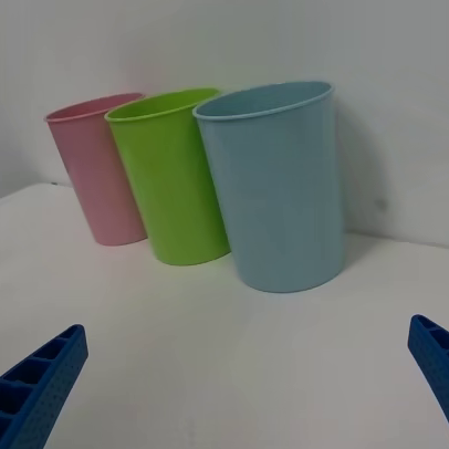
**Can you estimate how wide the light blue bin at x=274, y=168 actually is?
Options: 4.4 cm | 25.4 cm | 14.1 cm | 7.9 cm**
14.1 cm

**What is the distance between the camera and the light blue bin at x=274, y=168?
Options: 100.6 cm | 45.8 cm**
45.8 cm

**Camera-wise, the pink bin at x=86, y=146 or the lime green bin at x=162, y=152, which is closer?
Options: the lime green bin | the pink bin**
the lime green bin

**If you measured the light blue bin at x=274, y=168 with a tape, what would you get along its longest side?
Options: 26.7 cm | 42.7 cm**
26.7 cm

